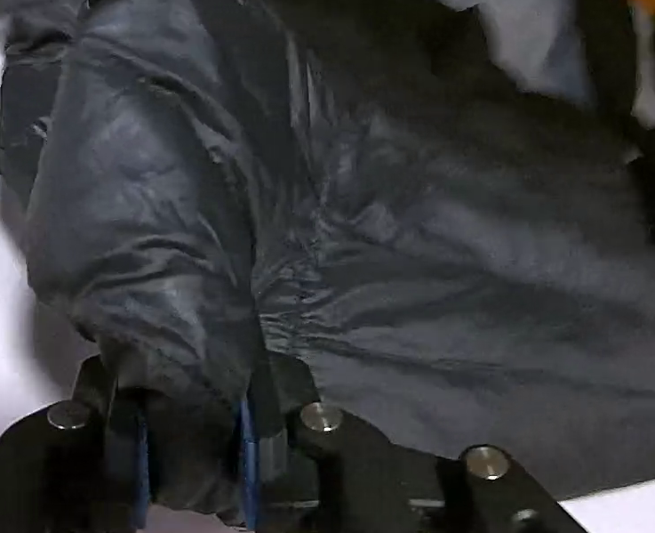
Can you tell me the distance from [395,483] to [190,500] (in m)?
0.050

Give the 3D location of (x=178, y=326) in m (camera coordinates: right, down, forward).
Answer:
(-0.026, 0.011, 0.095)

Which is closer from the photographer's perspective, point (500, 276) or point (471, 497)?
point (471, 497)

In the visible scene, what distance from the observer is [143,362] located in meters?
0.091

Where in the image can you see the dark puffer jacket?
(457,235)

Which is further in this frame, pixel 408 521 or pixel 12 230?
pixel 12 230

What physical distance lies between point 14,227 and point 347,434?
132 mm

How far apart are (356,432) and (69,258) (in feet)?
0.208

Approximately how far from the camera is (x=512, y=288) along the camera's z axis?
0.733 ft

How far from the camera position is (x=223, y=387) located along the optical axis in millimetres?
93

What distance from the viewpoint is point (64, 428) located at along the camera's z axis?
0.247 ft

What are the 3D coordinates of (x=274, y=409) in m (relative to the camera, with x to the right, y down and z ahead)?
(-0.008, 0.024, 0.090)

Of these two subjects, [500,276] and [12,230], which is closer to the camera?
[12,230]

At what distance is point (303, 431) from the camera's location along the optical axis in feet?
0.279

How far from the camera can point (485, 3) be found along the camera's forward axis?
51.6cm

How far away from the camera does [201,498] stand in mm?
104

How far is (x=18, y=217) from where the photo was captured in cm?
15.8
